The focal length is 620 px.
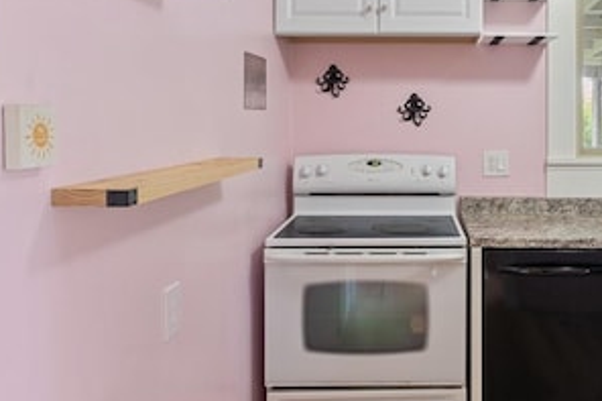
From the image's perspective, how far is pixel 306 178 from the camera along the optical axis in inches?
114

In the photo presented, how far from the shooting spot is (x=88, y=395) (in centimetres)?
136

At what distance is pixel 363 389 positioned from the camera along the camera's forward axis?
7.78 feet

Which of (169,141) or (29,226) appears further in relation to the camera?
(169,141)

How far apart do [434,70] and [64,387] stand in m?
2.11

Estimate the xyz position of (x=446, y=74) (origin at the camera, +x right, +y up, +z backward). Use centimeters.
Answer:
(69, 60, -283)

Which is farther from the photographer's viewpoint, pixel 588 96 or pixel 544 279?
pixel 588 96

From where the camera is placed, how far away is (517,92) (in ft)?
9.12

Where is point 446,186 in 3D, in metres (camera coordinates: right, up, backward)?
(0.67, 0.06, -2.79)

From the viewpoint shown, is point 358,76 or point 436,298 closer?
point 436,298

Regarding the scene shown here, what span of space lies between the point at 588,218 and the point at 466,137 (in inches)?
26.7

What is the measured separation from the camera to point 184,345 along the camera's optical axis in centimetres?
183

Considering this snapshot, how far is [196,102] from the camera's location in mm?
1831

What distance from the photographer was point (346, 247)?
7.61 feet

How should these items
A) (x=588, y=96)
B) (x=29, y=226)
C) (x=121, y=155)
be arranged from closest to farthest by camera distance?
(x=29, y=226) < (x=121, y=155) < (x=588, y=96)

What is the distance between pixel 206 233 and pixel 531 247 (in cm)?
116

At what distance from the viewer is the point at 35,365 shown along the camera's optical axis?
1.19 metres

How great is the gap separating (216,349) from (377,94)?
1398mm

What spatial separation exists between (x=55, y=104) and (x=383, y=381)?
160 cm

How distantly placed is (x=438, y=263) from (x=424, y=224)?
0.34 m

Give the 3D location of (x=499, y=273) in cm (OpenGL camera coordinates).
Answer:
(74, -28, -225)

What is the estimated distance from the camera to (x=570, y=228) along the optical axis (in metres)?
2.38

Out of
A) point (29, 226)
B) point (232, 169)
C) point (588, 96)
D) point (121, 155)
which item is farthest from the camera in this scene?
point (588, 96)
